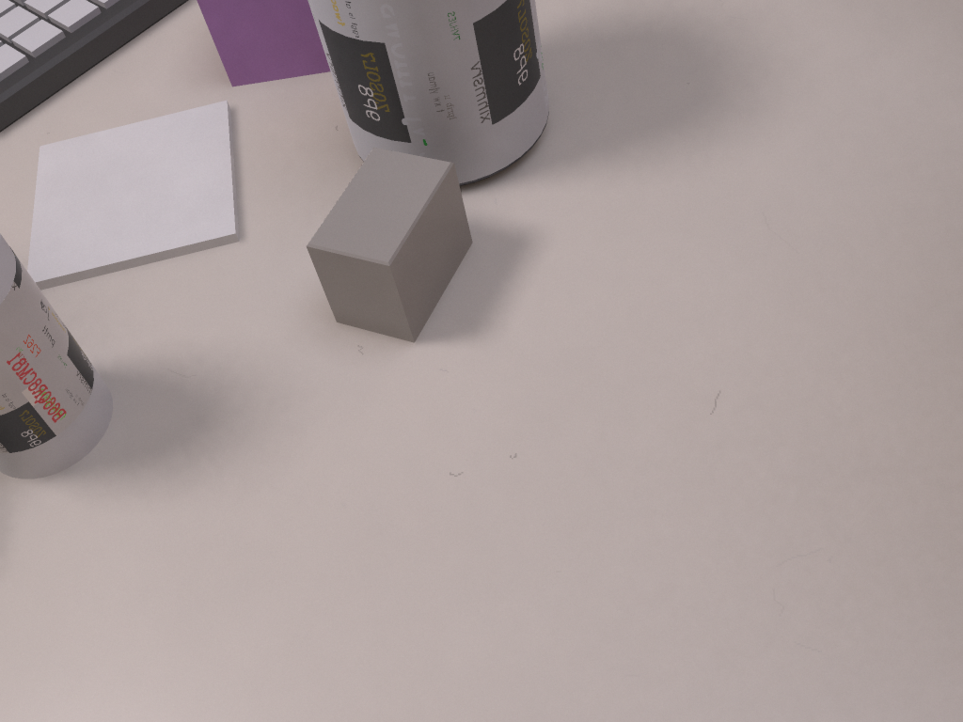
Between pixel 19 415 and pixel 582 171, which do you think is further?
pixel 582 171

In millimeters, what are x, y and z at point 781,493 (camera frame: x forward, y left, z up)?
(311, -82, -36)

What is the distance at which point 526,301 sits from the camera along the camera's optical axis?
36.8cm

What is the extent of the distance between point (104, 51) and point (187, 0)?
46mm

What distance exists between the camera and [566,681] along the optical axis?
0.945 feet

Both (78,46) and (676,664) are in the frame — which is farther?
(78,46)

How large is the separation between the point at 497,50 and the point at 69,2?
0.23 m

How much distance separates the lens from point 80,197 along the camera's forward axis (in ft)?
1.40

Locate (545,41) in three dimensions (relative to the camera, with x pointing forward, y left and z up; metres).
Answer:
(0.448, -0.025, 0.126)

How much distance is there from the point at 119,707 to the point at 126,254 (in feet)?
0.55

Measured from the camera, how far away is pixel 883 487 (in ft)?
1.01

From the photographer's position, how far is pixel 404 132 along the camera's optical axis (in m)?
0.38

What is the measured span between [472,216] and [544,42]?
9.6 centimetres

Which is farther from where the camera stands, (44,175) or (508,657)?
(44,175)

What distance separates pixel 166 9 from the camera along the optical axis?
49.8 cm

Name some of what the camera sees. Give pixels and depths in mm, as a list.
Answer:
- block (392, 243): 339 mm

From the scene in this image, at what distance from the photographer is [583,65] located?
1.430ft

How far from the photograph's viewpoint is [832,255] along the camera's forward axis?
0.36m
